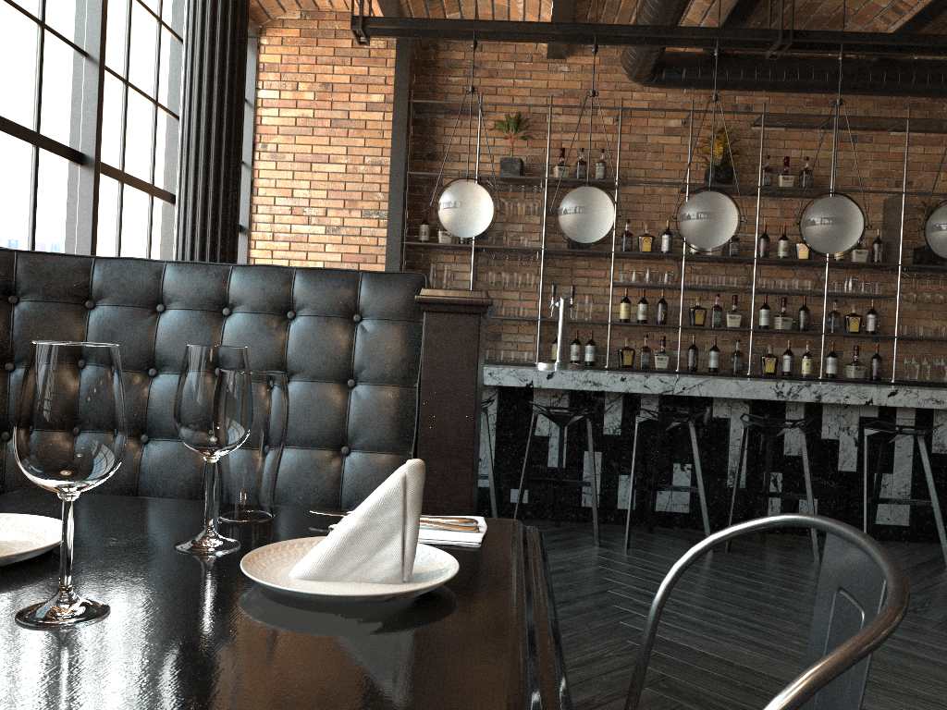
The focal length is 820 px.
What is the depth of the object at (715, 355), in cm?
672.3
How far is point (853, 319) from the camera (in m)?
6.613
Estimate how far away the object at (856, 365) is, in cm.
664.9
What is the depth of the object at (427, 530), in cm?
114.3
